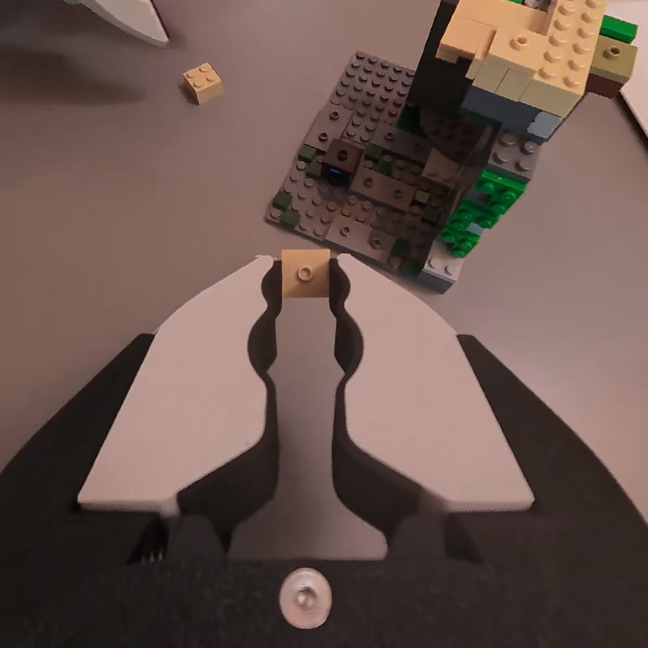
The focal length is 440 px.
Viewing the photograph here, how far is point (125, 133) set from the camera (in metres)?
0.228

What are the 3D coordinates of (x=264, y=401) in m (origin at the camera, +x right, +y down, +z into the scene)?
(-0.011, 0.014, 0.080)

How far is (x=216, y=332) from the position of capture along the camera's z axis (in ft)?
0.312

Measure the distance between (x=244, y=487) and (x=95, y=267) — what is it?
17.5 cm

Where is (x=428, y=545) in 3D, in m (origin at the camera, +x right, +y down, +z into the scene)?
(0.014, 0.029, 0.061)

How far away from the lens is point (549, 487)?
6.9 cm

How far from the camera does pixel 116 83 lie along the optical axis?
0.237 m

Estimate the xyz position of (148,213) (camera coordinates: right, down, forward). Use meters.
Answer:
(-0.090, -0.057, 0.216)

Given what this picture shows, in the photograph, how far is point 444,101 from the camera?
0.748 feet

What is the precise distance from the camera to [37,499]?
6.4 centimetres

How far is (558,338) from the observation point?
0.215m

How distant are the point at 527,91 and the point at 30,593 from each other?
17.1 cm

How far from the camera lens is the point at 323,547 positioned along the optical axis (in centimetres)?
18.2

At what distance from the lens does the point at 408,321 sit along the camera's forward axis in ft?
0.329
